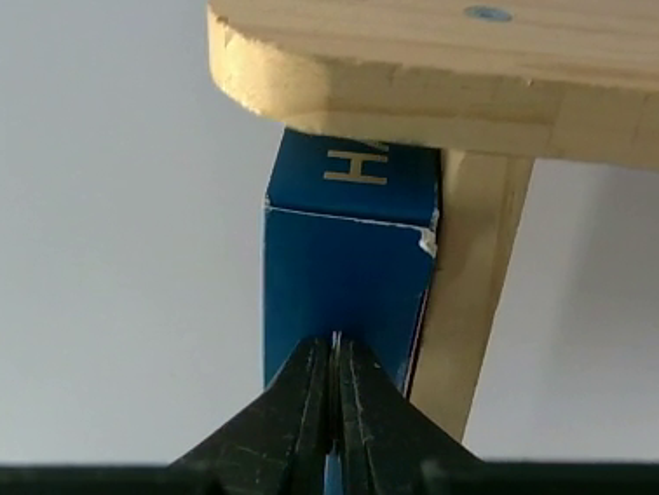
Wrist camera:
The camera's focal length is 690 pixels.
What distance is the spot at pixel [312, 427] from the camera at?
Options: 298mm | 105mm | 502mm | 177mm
105mm
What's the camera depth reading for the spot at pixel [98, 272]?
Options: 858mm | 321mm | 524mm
524mm
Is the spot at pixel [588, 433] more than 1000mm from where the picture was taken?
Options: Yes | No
No
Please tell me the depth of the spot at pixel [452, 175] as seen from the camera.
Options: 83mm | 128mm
128mm
